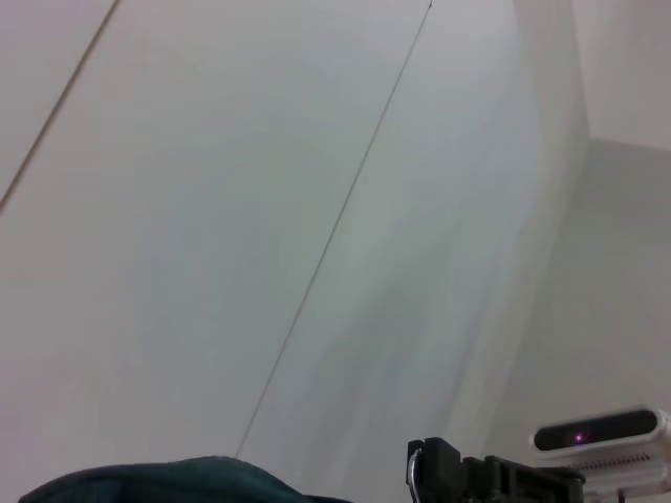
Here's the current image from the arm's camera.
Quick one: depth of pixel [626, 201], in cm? 176.3 cm
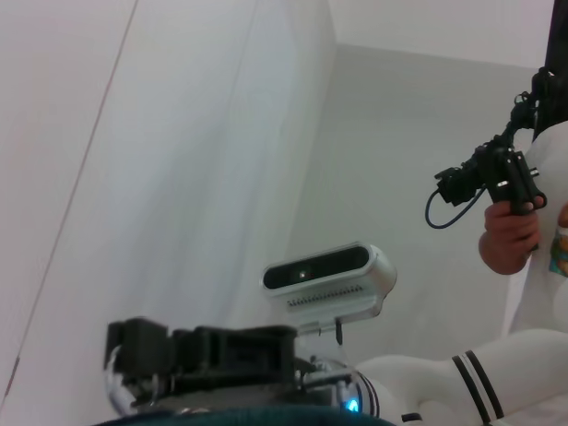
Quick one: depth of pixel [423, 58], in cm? 186.2 cm
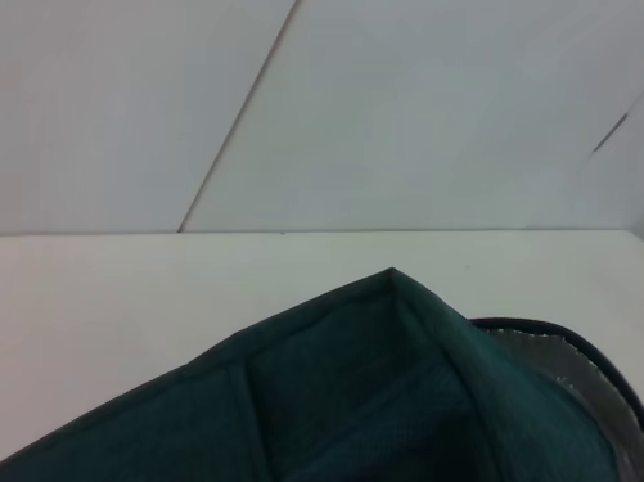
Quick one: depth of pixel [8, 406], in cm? 38.5 cm
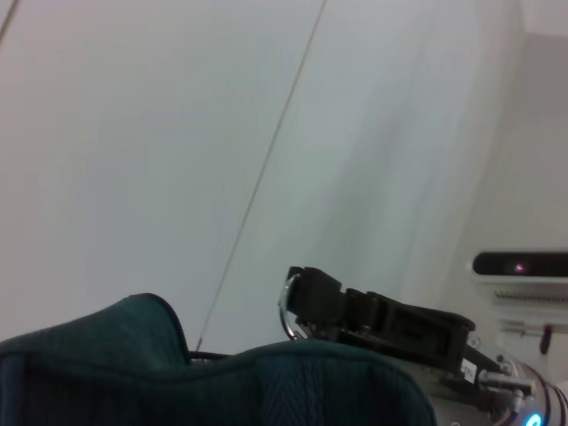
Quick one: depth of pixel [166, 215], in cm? 61.1 cm
